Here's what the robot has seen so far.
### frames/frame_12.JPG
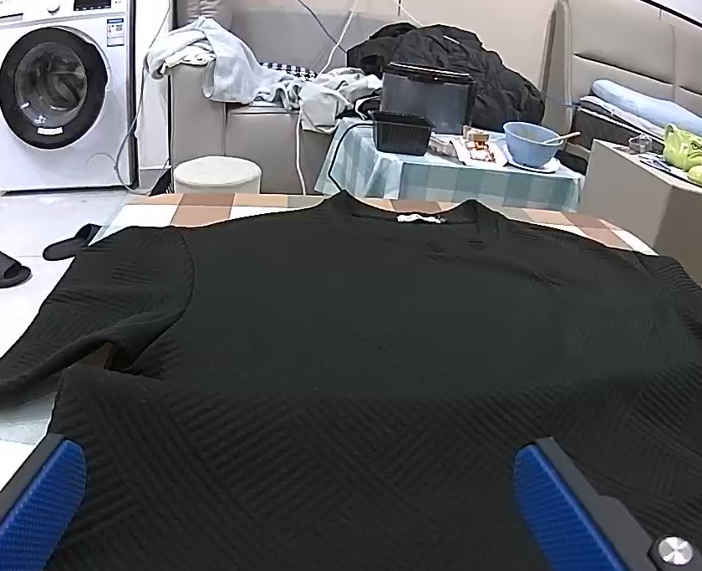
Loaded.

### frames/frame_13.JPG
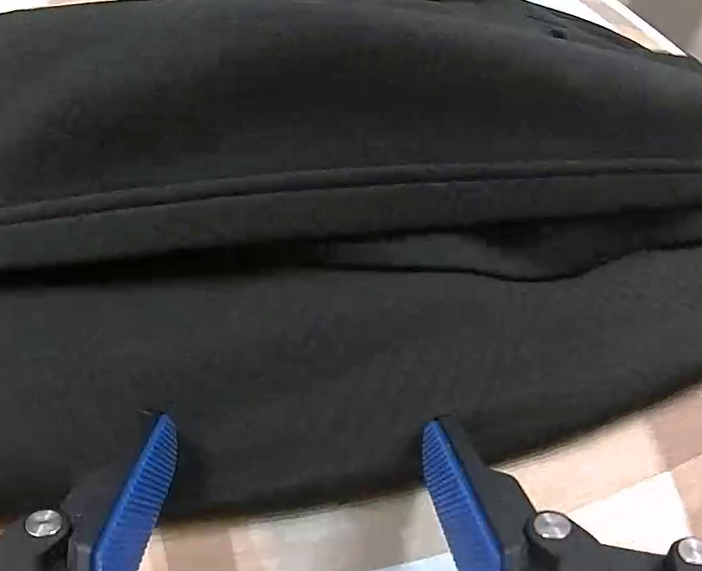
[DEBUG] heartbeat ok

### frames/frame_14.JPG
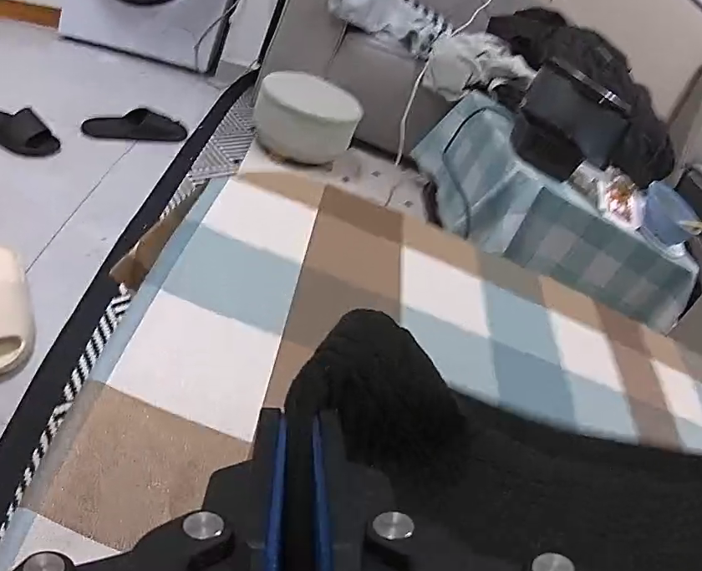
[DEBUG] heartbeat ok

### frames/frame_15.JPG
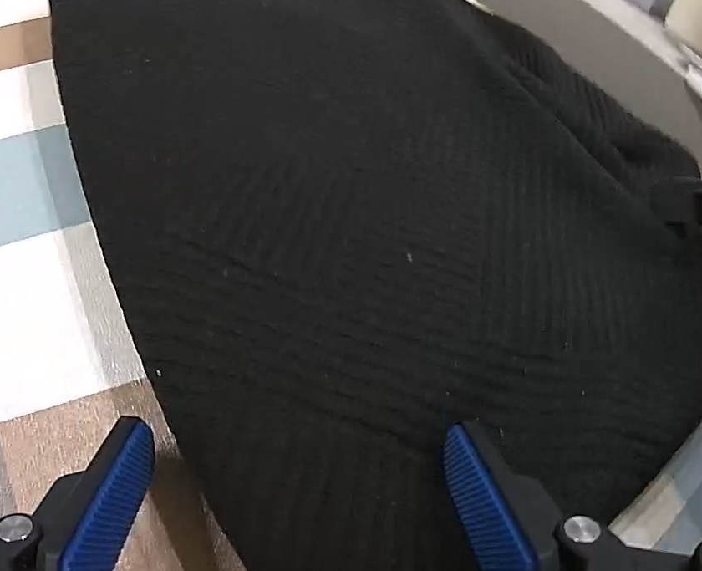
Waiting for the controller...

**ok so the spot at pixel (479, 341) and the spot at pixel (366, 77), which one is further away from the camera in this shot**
The spot at pixel (366, 77) lies farther out.

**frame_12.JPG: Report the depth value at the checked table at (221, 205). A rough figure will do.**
Close to 66 centimeters.

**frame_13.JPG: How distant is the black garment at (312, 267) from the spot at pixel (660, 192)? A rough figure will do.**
Approximately 15 centimeters.

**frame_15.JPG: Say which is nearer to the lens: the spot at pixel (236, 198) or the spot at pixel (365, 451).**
The spot at pixel (365, 451), by the look of it.

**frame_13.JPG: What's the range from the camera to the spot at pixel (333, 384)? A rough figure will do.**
Its depth is about 13 centimeters.

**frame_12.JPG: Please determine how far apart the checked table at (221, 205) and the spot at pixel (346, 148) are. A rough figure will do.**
The distance is about 92 centimeters.

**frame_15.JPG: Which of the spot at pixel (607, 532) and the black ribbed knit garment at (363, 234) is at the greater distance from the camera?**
The black ribbed knit garment at (363, 234) is farther.

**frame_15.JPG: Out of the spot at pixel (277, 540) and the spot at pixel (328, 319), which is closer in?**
The spot at pixel (277, 540), I think.

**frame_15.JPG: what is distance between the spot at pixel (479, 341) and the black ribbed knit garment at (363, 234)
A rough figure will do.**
Around 5 centimeters, point to point.

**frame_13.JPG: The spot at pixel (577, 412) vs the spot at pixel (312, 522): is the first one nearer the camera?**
No

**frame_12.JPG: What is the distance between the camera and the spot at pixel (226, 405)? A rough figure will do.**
It's 29 centimeters away.

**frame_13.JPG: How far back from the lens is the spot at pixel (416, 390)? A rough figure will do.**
It's 14 centimeters away.

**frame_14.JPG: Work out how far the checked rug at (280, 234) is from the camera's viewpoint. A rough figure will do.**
It's roughly 32 centimeters from the lens.

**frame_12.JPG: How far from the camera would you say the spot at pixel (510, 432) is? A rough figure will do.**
Depth: 32 centimeters.

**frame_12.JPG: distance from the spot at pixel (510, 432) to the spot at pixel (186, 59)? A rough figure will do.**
Somewhere around 168 centimeters.

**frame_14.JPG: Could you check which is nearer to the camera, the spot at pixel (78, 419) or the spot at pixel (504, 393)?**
the spot at pixel (78, 419)

